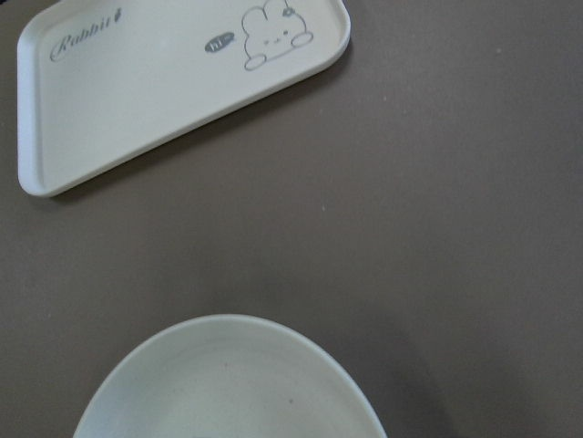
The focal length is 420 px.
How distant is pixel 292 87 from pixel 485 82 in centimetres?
13.6

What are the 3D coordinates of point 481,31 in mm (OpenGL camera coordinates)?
(131, 129, -292)

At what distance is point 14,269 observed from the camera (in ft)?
1.146

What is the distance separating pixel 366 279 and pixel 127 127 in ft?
0.789

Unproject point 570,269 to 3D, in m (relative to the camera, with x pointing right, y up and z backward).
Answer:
(0.151, -0.028, -0.229)

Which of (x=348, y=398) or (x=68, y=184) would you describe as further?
(x=68, y=184)

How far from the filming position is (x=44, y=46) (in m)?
0.434

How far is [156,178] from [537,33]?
0.293 metres

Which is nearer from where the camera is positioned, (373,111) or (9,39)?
(373,111)

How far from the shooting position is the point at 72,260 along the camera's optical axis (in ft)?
1.098

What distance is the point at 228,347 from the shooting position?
26.0 cm

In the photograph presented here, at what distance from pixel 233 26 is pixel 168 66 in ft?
0.220

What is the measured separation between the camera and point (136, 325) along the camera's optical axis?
0.299 m

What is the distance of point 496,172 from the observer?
10.16 inches

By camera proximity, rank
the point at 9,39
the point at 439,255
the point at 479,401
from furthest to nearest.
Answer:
the point at 9,39 → the point at 439,255 → the point at 479,401

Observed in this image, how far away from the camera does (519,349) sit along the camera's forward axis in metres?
0.224

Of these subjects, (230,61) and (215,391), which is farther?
(230,61)

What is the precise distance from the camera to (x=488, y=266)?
0.795 ft

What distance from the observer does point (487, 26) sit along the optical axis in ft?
0.958

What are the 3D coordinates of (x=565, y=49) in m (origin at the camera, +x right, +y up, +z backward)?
(0.176, 0.108, -0.270)

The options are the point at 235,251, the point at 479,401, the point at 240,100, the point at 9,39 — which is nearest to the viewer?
the point at 479,401

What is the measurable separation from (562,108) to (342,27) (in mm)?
163

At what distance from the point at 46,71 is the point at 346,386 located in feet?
1.348
